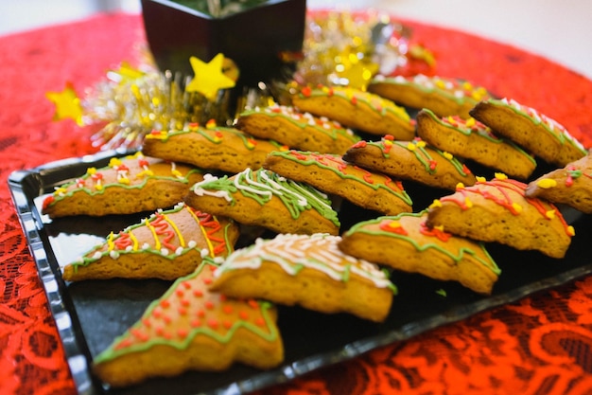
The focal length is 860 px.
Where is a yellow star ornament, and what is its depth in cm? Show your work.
Position in the image: (209, 77)
Opposite edges: (187, 84), (232, 79)
Size in the image = sqrt((232 - 187)**2 + (84 - 79)**2) = 45 px
Real size ~ 3.3 cm
Depth = focal length * real size / size in the image = 860 * 3.3 / 45 = 63.1 cm
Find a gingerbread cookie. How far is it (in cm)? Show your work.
Position in the image: (193, 335)
Opposite edges: (95, 358), (276, 316)
Size in the image = sqrt((276 - 95)**2 + (358 - 316)**2) = 186 px
Real size ~ 9.6 cm
Depth = focal length * real size / size in the image = 860 * 9.6 / 186 = 44.4 cm
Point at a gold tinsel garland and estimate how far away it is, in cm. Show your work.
Position in the image: (181, 106)
Opposite edges: (84, 123), (408, 38)
Size in the image = sqrt((408 - 84)**2 + (123 - 38)**2) = 335 px
Real size ~ 26.9 cm
Depth = focal length * real size / size in the image = 860 * 26.9 / 335 = 69.1 cm
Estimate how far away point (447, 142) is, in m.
0.58
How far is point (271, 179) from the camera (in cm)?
54.0
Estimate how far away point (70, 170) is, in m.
0.60
